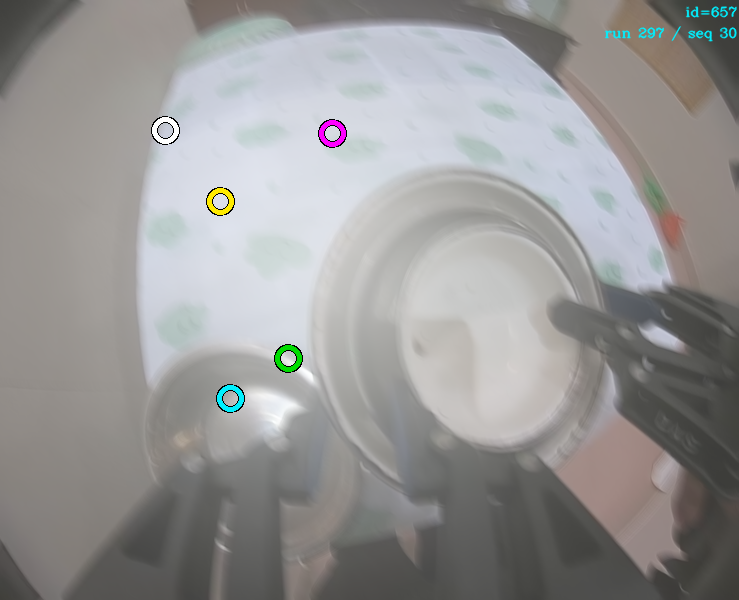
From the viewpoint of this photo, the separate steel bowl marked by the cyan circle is 22.0 centimeters away.
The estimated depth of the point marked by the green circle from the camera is 17.9 centimeters.
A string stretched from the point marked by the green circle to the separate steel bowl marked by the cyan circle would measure 9.0 centimeters.
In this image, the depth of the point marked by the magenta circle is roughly 28.1 centimeters.
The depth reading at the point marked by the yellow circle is 26.4 centimeters.
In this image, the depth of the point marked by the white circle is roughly 29.0 centimeters.
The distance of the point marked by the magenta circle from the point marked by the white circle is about 28.6 centimeters.
